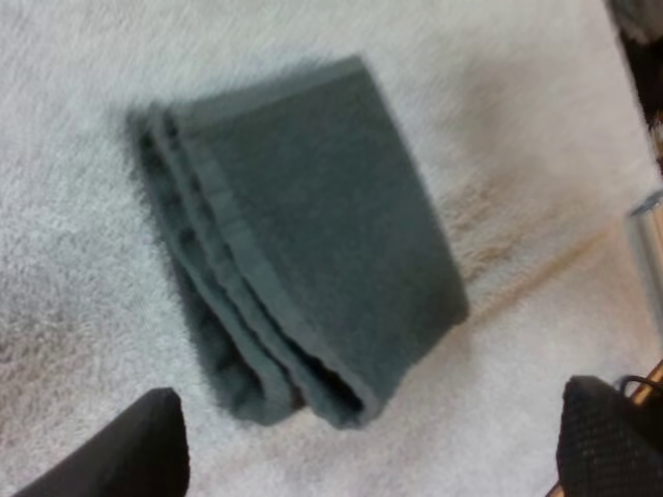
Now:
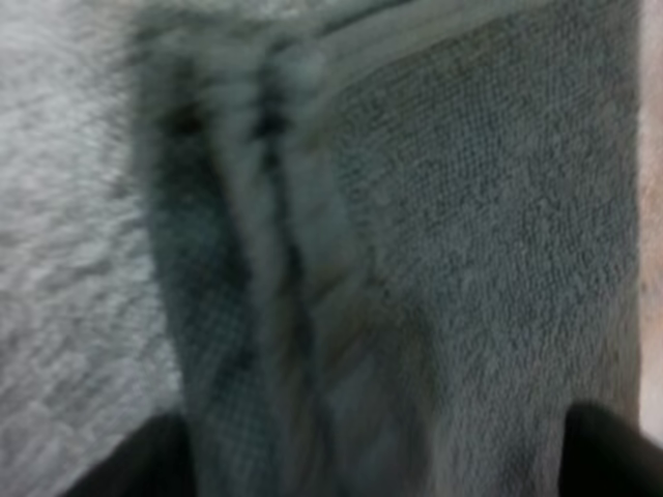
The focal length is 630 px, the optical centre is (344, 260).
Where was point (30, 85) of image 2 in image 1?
[92, 143]
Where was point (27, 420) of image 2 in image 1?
[101, 275]
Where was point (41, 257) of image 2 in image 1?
[102, 207]
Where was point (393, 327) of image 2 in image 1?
[283, 253]
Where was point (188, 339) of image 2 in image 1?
[167, 245]
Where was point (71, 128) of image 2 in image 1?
[109, 159]
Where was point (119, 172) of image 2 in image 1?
[130, 175]
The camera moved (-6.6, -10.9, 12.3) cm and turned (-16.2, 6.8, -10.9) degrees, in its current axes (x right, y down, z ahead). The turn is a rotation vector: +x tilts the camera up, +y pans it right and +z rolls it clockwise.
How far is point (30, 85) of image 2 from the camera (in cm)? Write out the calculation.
Same point in image 1: (92, 143)
Lens distortion: small
Corrected for the turn = (92, 143) rotated by (16.2, -6.8, 10.9) degrees = (15, -135)
Disparity in y = -135 - 85 = -220 px
Pixels from centre = -135 - 260 = -395 px
Depth = (focal length × move down - pixels from centre × move ahead) / disparity = (630 × (-10.9) - (-395) × 12.3) / (-220) = (-6867 - (-4858.5)) / (-220) = -2008.5 / (-220) = 9.1 cm
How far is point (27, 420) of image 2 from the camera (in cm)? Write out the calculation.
Same point in image 1: (101, 275)
Lens distortion: small
Corrected for the turn = (101, 275) rotated by (16.2, -6.8, 10.9) degrees = (16, 30)
Disparity in y = 30 - 420 = -390 px
Pixels from centre = 30 - 260 = -230 px
Depth = (focal length × move down - pixels from centre × move ahead) / disparity = (630 × (-10.9) - (-230) × 12.3) / (-390) = (-6867 - (-2829)) / (-390) = -4038 / (-390) = 10.4 cm
